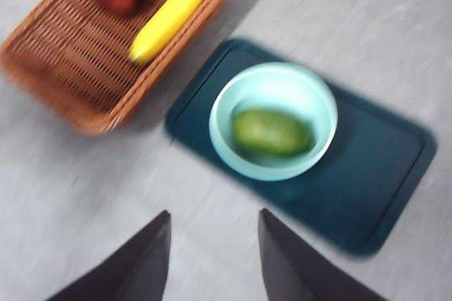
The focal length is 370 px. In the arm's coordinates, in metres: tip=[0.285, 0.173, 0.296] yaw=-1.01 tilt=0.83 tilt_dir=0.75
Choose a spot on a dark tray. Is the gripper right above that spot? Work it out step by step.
Dark tray: pixel (377, 184)
Spot straight below the gripper: (265, 277)
Offset right in the image ≈ 0.119 m
Offset up in the image ≈ 0.087 m
Image right, in the arm's axes = (cos(yaw), sin(yaw)) = (cos(-1.01), sin(-1.01)) = (0.532, -0.847)
Image up, in the arm's axes = (-sin(yaw), cos(yaw)) = (0.847, 0.532)
Move = offset right × image right + offset up × image up = 0.119 × (0.532, -0.847) + 0.087 × (0.847, 0.532) = (0.137, -0.055) m
New position = tip + move = (0.285, 0.173) + (0.137, -0.055) = (0.422, 0.118) m
Distance to move = √(0.137² + (-0.055)²) = 0.148 m
Lined up (within 0.02 m)? 0.148 ≥ 0.02, so no
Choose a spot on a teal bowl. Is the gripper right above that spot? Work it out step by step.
Teal bowl: pixel (273, 88)
Spot straight below the gripper: (265, 277)
Offset right in the image ≈ 0.021 m
Offset up in the image ≈ 0.183 m
Image right, in the arm's axes = (cos(yaw), sin(yaw)) = (cos(-1.01), sin(-1.01)) = (0.532, -0.847)
Image up, in the arm's axes = (-sin(yaw), cos(yaw)) = (0.847, 0.532)
Move = offset right × image right + offset up × image up = 0.021 × (0.532, -0.847) + 0.183 × (0.847, 0.532) = (0.166, 0.080) m
New position = tip + move = (0.285, 0.173) + (0.166, 0.080) = (0.451, 0.253) m
Distance to move = √(0.166² + 0.080²) = 0.184 m
Lined up (within 0.02 m)? 0.184 ≥ 0.02, so no
